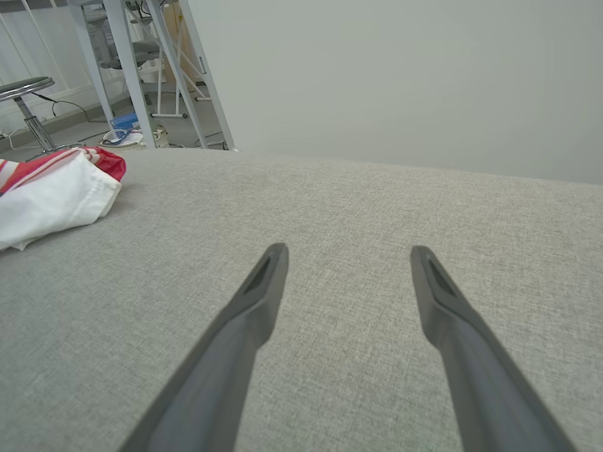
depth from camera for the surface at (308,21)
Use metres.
0.515 metres
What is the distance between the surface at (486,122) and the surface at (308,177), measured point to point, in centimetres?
32.5 centimetres
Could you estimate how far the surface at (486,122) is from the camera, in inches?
17.5 inches
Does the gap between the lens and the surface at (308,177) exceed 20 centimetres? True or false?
True
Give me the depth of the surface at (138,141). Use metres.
1.466 metres
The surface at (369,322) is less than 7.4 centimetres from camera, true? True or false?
False
